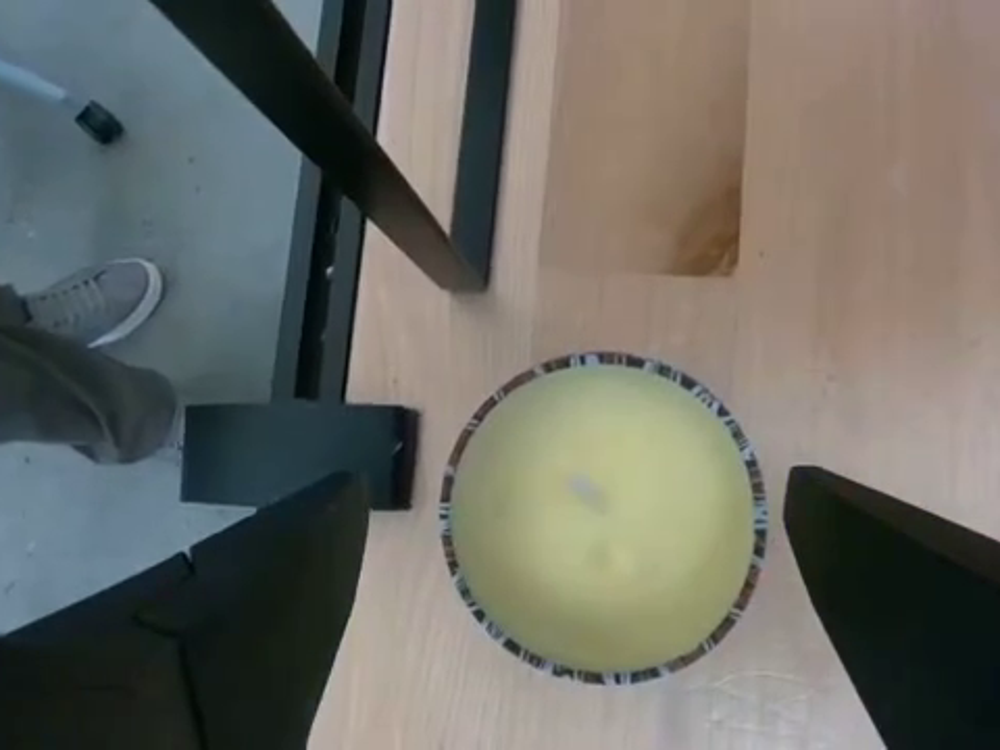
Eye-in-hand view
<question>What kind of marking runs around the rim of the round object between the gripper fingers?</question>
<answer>Multicoloured short stripes</answer>
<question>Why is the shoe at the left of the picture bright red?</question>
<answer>The shoe is not bright red; it is grey with a white sole.</answer>
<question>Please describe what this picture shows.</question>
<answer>A round, patterned-rim object with a pale yellow interior rests on a light wooden surface between two dark gripper fingers, while a person's leg and shoe are visible over a grey floor at the left.</answer>
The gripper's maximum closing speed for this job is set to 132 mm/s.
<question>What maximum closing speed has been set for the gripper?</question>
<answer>132 mm/s</answer>
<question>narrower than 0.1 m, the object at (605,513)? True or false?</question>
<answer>True.</answer>
